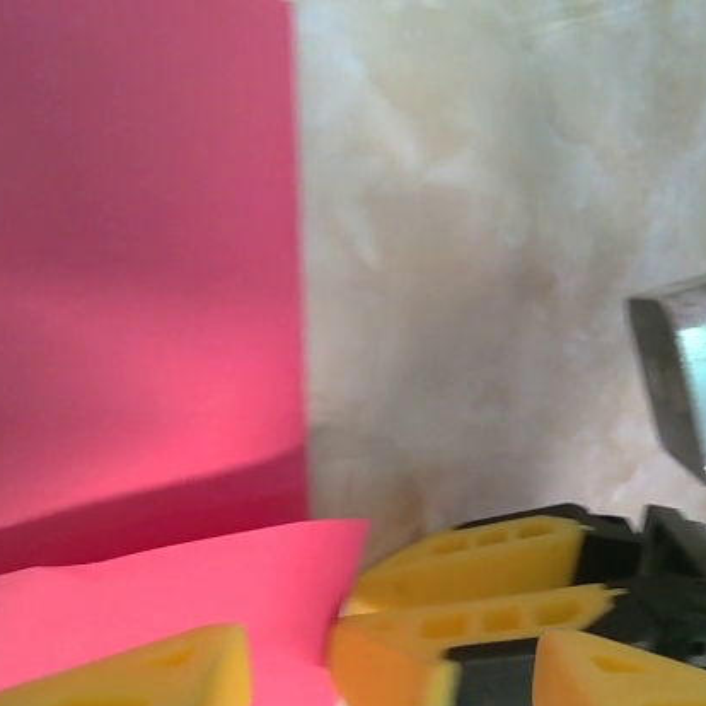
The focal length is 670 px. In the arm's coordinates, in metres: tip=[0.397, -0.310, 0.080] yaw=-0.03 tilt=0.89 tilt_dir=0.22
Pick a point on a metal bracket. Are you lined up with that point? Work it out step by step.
Metal bracket: pixel (705, 384)
Spot straight below the gripper: (158, 537)
Gap right in the image ≈ 0.062 m
Gap up in the image ≈ 0.032 m
Image right, in the arm's axes = (cos(yaw), sin(yaw)) = (cos(-0.03), sin(-0.03)) = (1.000, -0.030)
Image up, in the arm's axes = (-sin(yaw), cos(yaw)) = (0.030, 1.000)
Move = gap right × image right + gap up × image up = 0.062 × (1.000, -0.030) + 0.032 × (0.030, 1.000) = (0.063, 0.030) m
New position = tip + move = (0.397, -0.310) + (0.063, 0.030) = (0.460, -0.280) m
Length of the move = √(0.063² + 0.030²) = 0.070 m
Lined up (within 0.02 m)? 0.070 ≥ 0.02, so no
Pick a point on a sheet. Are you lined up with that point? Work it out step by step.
Sheet: pixel (75, 258)
Spot straight below the gripper: (158, 537)
Gap right in the image ≈ -0.011 m
Gap up in the image ≈ 0.054 m
Image right, in the arm's axes = (cos(yaw), sin(yaw)) = (cos(-0.03), sin(-0.03)) = (1.000, -0.030)
Image up, in the arm's axes = (-sin(yaw), cos(yaw)) = (0.030, 1.000)
Move = gap right × image right + gap up × image up = -0.011 × (1.000, -0.030) + 0.054 × (0.030, 1.000) = (-0.009, 0.054) m
New position = tip + move = (0.397, -0.310) + (-0.009, 0.054) = (0.388, -0.256) m
Length of the move = √((-0.009)² + 0.054²) = 0.055 m
Lined up (within 0.02 m)? 0.055 ≥ 0.02, so no
